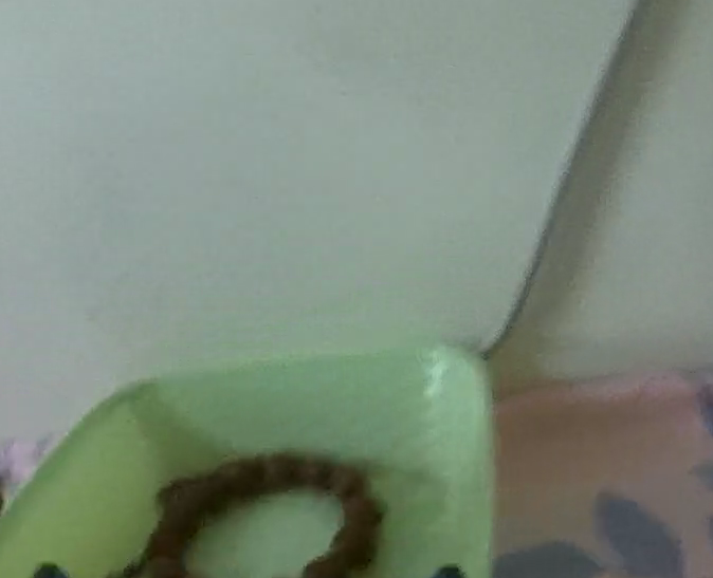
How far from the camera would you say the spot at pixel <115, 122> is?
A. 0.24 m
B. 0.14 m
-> A
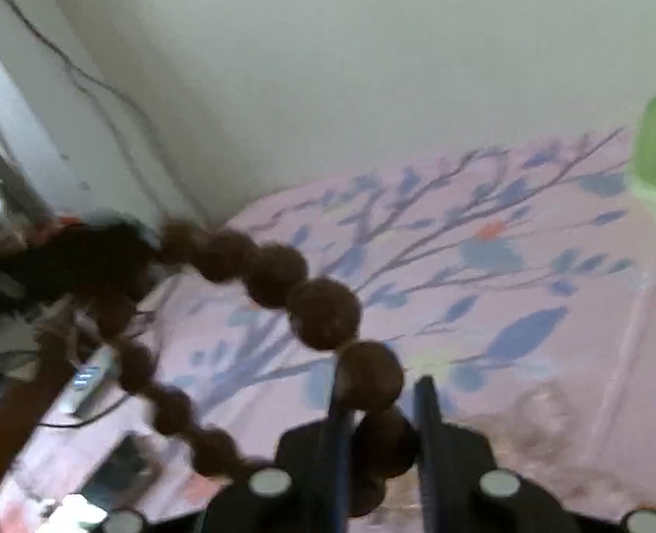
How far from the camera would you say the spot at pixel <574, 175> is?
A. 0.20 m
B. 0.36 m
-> B
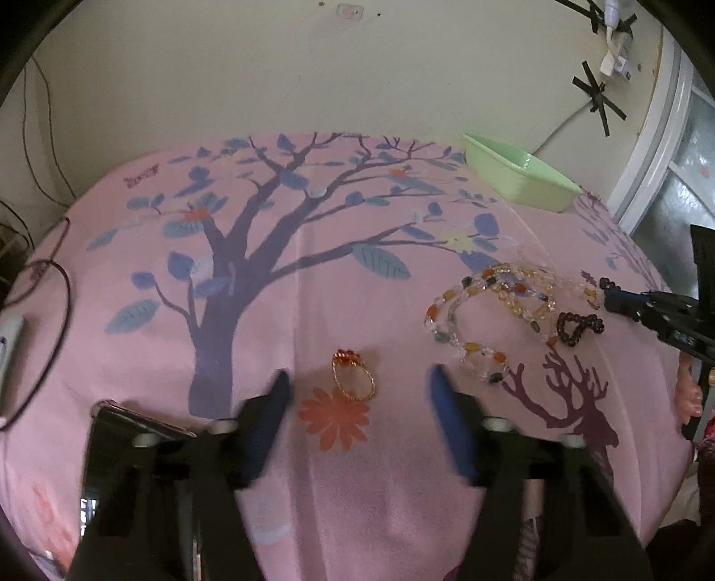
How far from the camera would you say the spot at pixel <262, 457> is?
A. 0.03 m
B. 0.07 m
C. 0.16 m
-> B
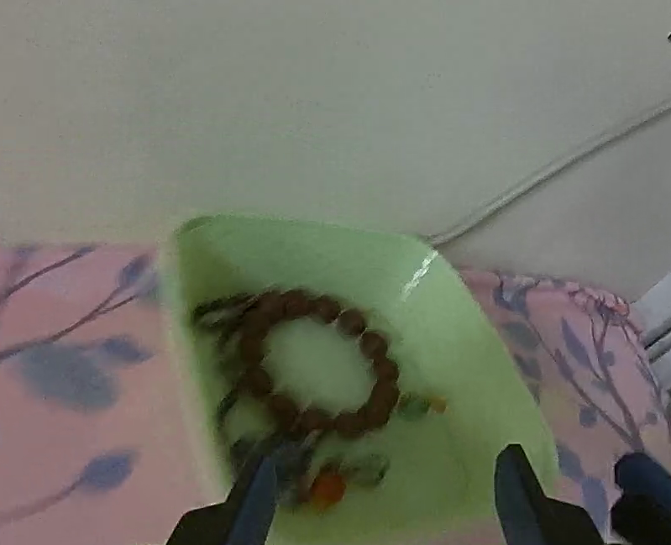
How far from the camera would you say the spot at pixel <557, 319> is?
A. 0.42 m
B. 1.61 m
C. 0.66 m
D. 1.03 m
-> A
